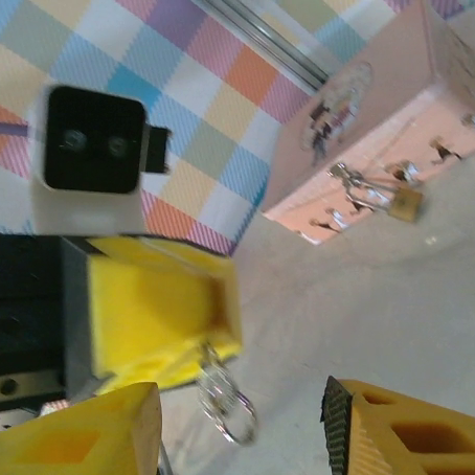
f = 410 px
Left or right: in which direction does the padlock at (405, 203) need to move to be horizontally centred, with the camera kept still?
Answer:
left
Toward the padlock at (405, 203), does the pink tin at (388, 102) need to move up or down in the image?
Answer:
down
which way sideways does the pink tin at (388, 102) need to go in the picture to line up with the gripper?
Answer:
left
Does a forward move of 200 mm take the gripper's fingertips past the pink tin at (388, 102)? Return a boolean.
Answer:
false
